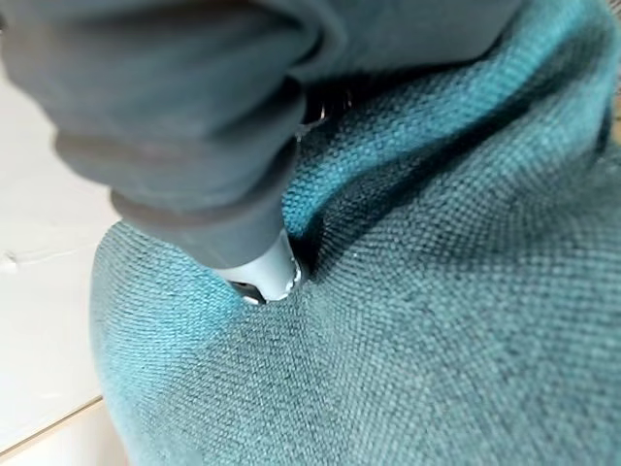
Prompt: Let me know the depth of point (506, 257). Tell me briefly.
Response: Roughly 0.077 metres.

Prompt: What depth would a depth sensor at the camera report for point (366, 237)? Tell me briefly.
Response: Somewhere near 0.088 metres.

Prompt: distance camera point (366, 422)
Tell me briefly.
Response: Depth: 0.103 metres.

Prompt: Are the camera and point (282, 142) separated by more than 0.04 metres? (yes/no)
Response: Yes.

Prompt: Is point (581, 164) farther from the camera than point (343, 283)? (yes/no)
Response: No.

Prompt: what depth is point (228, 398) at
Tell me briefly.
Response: 0.113 metres.

